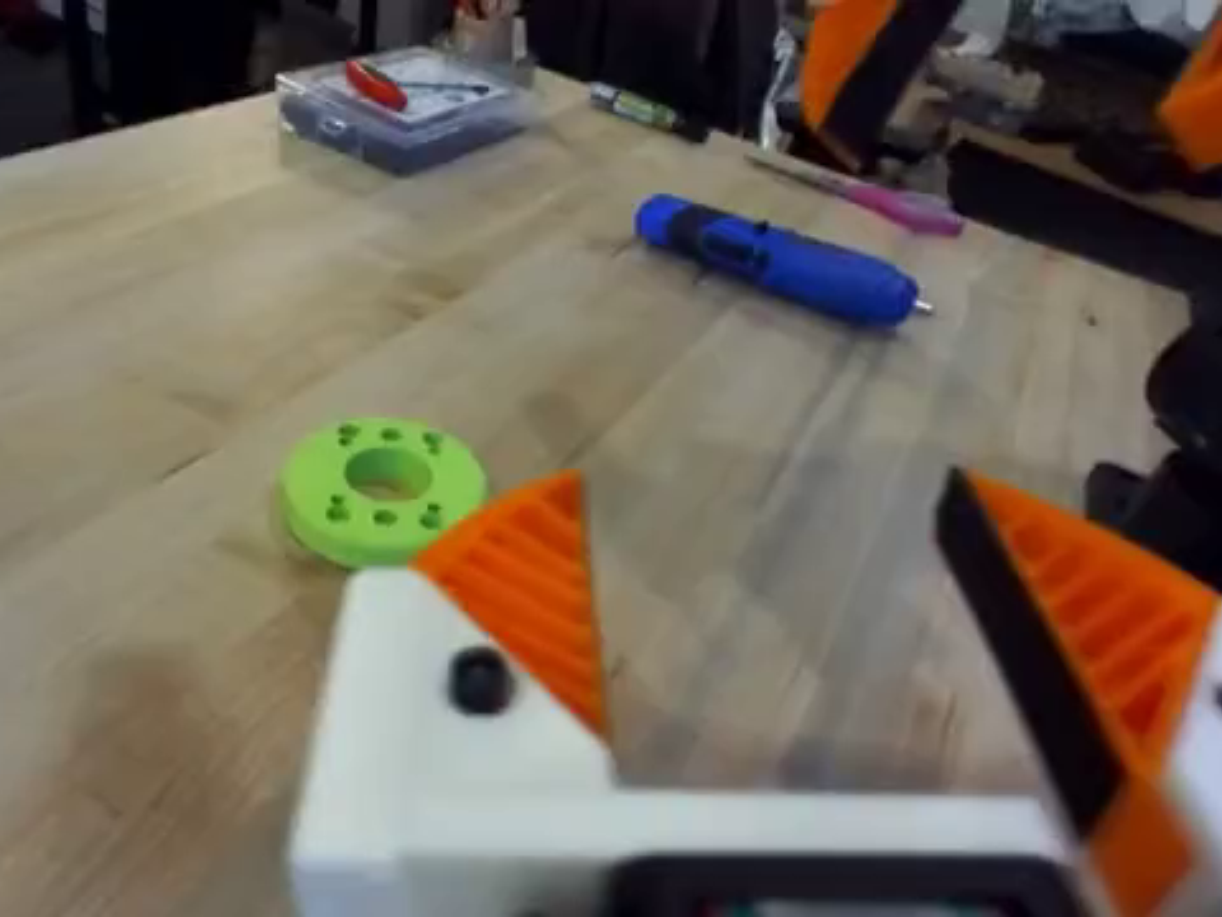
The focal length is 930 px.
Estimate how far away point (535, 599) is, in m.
0.128
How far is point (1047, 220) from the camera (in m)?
1.543
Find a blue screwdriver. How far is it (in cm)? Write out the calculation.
Position in the image: (780, 261)
Edges: (772, 295), (793, 230)
Span in the image = √((793 - 772)² + (295 - 230)²) = 68 px
Physical span ≈ 4.7 cm
Depth = focal length × physical span / span in the image = 930 × 4.7 / 68 = 64.3 cm
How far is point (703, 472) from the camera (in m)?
0.484
